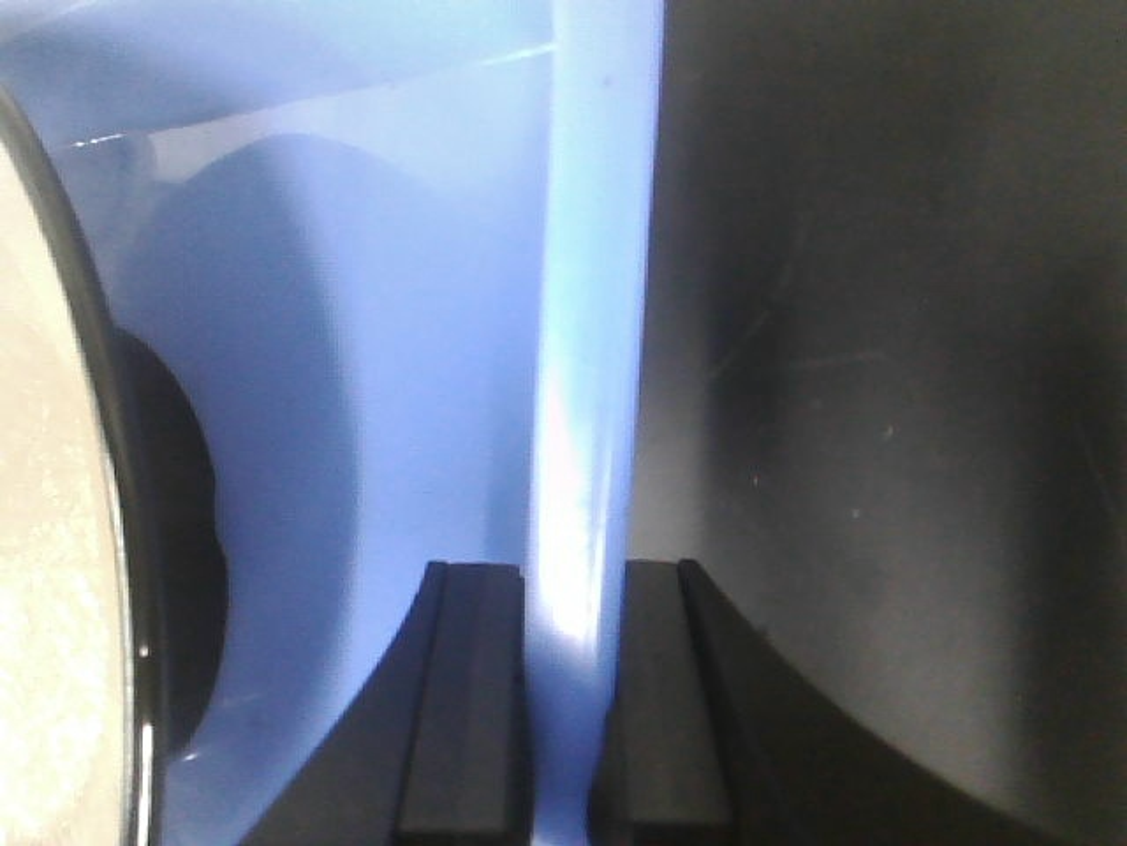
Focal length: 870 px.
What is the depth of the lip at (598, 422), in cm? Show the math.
Real size ≈ 1.0 cm
Opposite edges: (535, 420), (635, 424)
Size in the image = √((635 - 535)² + (424 - 420)²) = 100 px
Distance from the camera = focal length · real size / size in the image = 870 · 1.0 / 100 = 8.7 cm
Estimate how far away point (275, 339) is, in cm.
18.7
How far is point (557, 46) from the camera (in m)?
0.088
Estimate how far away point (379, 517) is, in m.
0.177
